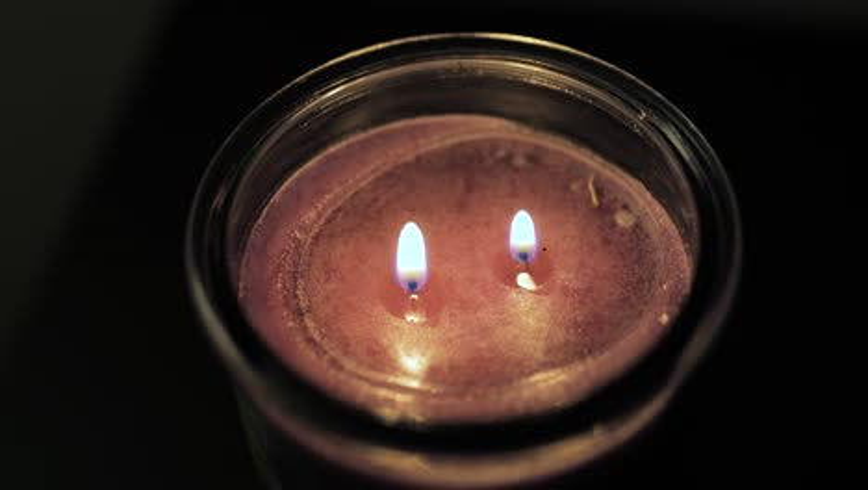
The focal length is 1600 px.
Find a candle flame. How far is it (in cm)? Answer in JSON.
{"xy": [410, 258], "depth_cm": 30.3}
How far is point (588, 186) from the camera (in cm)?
32.5
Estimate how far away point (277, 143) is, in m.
0.318
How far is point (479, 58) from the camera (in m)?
0.329
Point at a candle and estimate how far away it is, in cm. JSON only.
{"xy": [472, 271], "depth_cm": 31.0}
